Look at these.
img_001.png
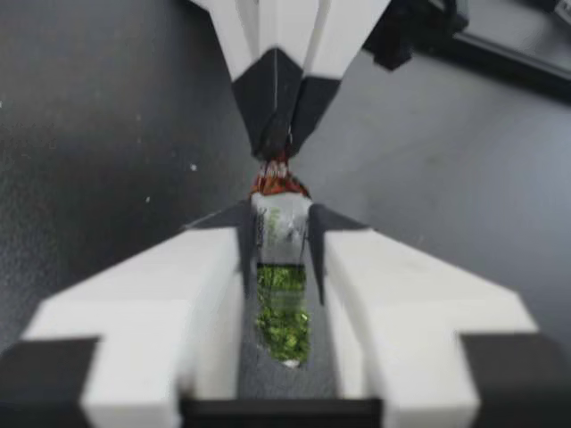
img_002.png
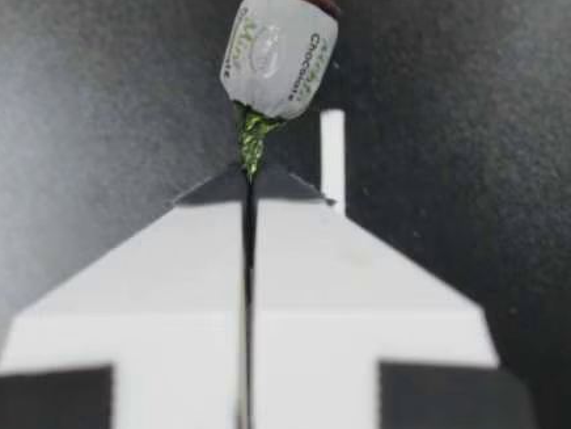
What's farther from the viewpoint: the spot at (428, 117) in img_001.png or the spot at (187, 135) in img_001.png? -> The spot at (428, 117) in img_001.png is farther.
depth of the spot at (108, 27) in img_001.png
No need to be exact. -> Maybe 17 inches.
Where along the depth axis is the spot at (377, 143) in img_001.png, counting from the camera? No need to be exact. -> The depth is 18 inches.
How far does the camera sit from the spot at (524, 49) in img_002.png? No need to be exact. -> That's 14 inches.
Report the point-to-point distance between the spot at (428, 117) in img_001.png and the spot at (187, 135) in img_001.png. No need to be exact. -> About 9 inches.
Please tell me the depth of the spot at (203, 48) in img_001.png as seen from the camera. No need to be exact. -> Close to 18 inches.
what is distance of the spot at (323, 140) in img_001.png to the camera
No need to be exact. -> That's 18 inches.
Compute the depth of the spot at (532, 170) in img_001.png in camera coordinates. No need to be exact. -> Estimated at 20 inches.
